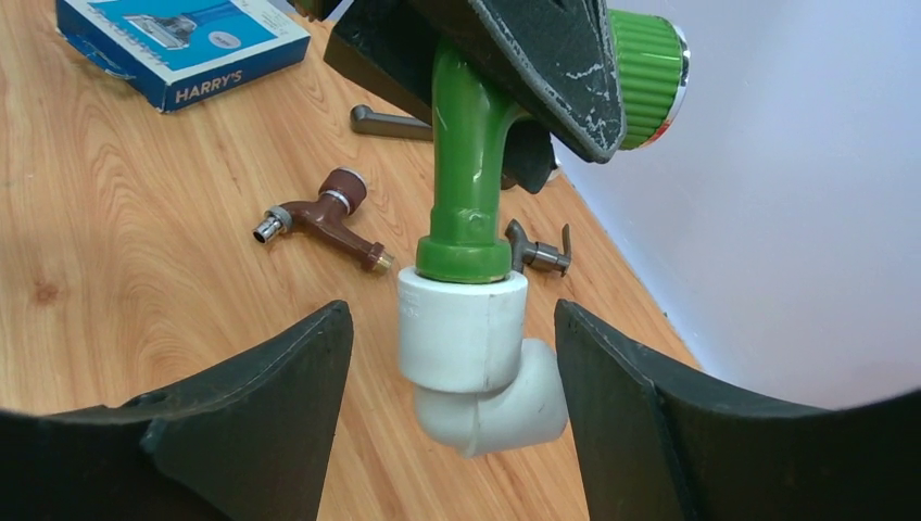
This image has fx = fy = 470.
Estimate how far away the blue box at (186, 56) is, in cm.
44.4
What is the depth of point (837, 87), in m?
0.46
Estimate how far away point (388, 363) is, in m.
0.37
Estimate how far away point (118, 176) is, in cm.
34.8
